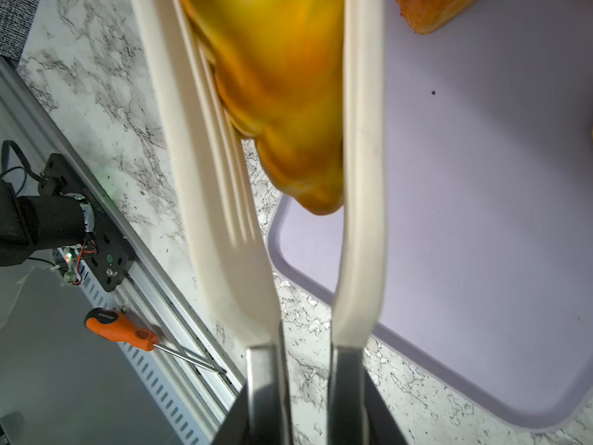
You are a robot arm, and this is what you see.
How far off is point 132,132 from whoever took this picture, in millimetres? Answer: ~364 mm
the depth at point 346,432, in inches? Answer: ~2.4 in
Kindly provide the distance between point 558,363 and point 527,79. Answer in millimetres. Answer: ~193 mm
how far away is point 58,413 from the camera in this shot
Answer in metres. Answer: ~0.469 m
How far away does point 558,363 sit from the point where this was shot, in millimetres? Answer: ~193 mm
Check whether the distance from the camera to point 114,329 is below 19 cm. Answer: No
